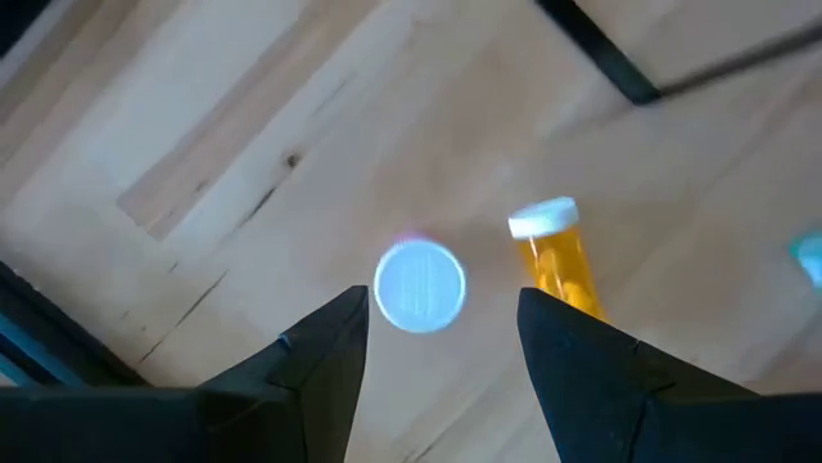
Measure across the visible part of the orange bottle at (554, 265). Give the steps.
Real size ≈ 2.3 cm
Opposite edges: (529, 272), (585, 258)
Apparent size = √((585 − 529)² + (272 − 258)²) = 58 px
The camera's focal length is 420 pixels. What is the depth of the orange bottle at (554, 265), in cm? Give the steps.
Depth = focal length × real size / apparent size = 420 × 2.3 / 58 = 16.7 cm
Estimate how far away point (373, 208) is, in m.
0.179
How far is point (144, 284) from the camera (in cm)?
18.0
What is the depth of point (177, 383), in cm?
18.4
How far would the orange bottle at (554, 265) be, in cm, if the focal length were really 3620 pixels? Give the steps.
Depth = focal length × real size / apparent size = 3620 × 2.3 / 58 = 143.6 cm
